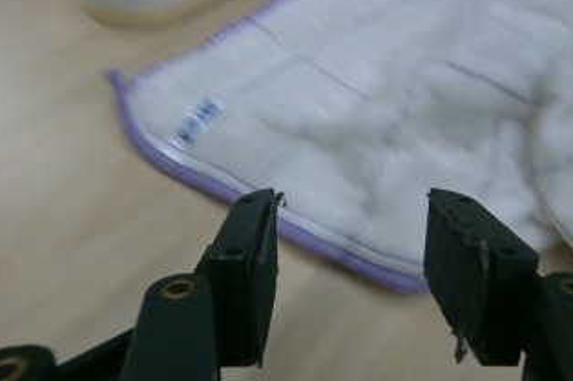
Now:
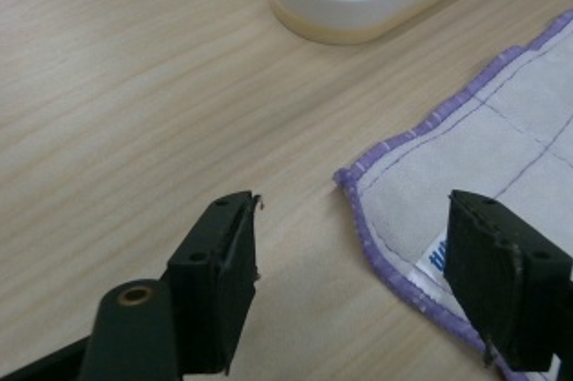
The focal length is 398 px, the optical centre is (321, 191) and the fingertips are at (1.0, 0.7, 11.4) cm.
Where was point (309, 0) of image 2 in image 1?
out of view
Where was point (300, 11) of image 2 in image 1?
[100, 2]
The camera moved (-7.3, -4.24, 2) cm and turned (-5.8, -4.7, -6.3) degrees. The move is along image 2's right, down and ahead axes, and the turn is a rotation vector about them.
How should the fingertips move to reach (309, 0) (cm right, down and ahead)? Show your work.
Match in image 1: out of view, so can't triangulate
Depth ~ 17.0 cm
Right of the camera = (x - centre x) * depth / focal length = (309 - 321) * 17.0 / 398 = -0.5 cm
Down from the camera = (y - centre y) * depth / focal length = (0 - 191) * 17.0 / 398 = -8.2 cm
From the fingertips = (right, down, depth) - fingertips = (-0.5, -8.2, 17.0) - (1.0, 0.7, 11.4) = (-1.5, -8.9, 5.6) cm
Between the fingers? no
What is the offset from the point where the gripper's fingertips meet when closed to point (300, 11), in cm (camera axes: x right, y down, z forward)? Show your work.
Match in image 1: (100, 2)
Lens distortion: small
Corrected for the turn = (100, 2) rotated by (5.8, 4.7, 6.3) degrees = (154, -63)
Parallax in x = 154 - 300 = -146 px
Pixels from centre = 154 - 321 = -167 px
Depth = (focal length * move right - pixels from centre * move ahead) / parallax = (398 * (-7.3) - (-167) * 2) / (-146) = (-2905.4 - (-334)) / (-146) = -2571.4 / (-146) = 17.6 cm
Right of the camera = (x - centre x) * depth / focal length = (300 - 321) * 17.6 / 398 = -0.9 cm
Down from the camera = (y - centre y) * depth / focal length = (11 - 191) * 17.6 / 398 = -8.0 cm
From the fingertips = (right, down, depth) - fingertips = (-0.9, -8.0, 17.6) - (1.0, 0.7, 11.4) = (-1.9, -8.7, 6.2) cm
Between the fingers? no
